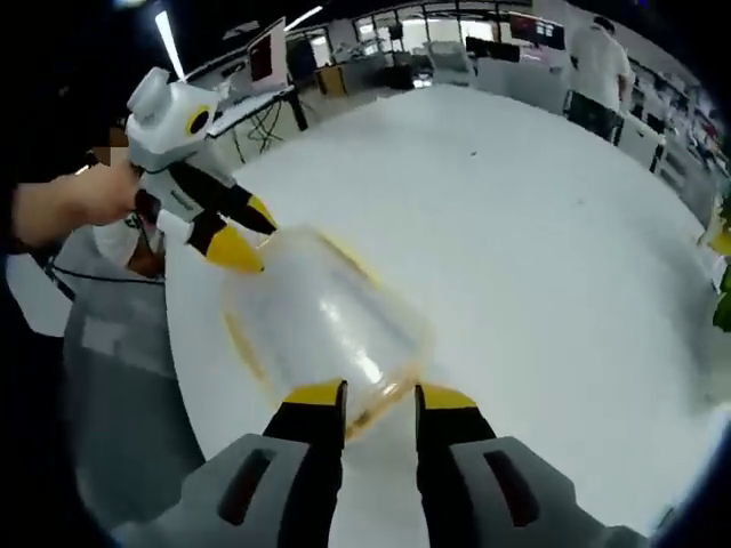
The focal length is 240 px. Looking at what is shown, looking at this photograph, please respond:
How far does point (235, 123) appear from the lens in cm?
46.4

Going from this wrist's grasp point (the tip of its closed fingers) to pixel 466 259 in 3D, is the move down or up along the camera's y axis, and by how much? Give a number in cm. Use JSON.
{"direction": "up", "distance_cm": 7.6}

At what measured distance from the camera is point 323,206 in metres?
0.348

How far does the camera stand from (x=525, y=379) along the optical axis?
0.169m

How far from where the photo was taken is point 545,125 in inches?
18.49

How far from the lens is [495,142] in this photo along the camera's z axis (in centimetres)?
40.6

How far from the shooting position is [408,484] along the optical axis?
139mm

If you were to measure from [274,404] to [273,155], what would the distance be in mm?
582

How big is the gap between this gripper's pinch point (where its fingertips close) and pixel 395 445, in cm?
8.6

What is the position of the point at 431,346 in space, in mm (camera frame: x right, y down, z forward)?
(51, 60, 204)

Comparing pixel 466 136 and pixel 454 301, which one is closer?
pixel 454 301

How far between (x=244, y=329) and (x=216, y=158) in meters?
0.188

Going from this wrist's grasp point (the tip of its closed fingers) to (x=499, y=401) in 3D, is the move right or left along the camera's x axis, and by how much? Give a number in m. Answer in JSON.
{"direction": "right", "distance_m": 0.094}

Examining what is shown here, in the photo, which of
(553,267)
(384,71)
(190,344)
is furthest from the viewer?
(384,71)

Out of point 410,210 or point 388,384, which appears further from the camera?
point 410,210

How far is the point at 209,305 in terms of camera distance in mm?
278

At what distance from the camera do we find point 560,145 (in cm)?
39.0

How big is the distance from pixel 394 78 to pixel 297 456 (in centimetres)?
525.1

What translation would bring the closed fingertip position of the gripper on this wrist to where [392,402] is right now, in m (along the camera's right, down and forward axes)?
(0.004, 0.047, 0.054)

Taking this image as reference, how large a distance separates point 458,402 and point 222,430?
24.2cm

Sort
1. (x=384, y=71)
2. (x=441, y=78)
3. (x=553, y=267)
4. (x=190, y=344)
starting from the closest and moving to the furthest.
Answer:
(x=553, y=267) < (x=190, y=344) < (x=441, y=78) < (x=384, y=71)

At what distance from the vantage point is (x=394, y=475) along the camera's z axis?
0.145m

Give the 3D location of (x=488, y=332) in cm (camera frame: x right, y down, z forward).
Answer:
(10.5, 5.0, 20.1)

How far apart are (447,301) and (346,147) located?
1.346ft

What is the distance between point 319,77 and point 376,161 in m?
5.017

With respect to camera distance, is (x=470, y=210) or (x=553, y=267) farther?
(x=470, y=210)

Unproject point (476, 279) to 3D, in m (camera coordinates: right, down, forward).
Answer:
(0.106, 0.001, 0.235)
